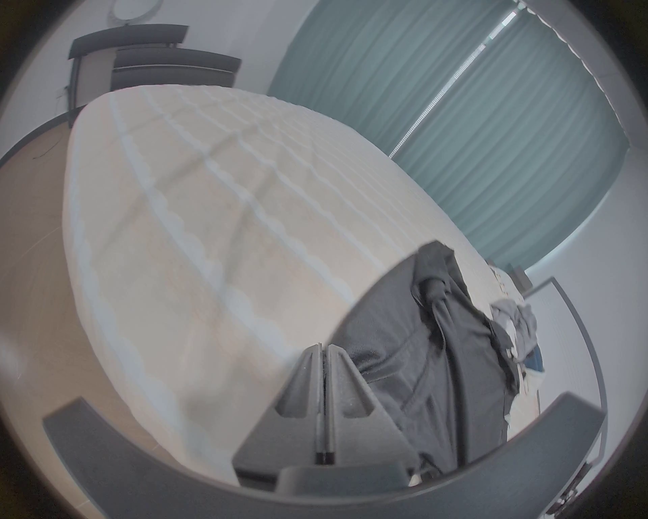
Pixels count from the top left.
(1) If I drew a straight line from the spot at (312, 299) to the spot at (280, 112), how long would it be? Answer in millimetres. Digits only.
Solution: 568
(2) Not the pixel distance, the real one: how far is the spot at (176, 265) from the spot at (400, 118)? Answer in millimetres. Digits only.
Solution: 1744
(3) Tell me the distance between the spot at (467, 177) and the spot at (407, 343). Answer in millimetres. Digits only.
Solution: 1647
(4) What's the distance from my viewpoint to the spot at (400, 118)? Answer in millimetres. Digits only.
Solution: 1143
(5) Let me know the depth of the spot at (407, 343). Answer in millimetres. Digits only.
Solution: 157
